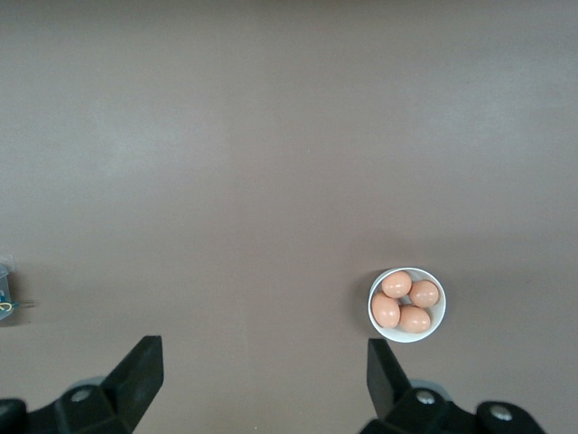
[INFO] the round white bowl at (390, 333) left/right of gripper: Right
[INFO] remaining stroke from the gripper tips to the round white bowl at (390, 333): 360 mm
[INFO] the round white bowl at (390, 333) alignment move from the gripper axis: Right: 169 mm, then down: 161 mm
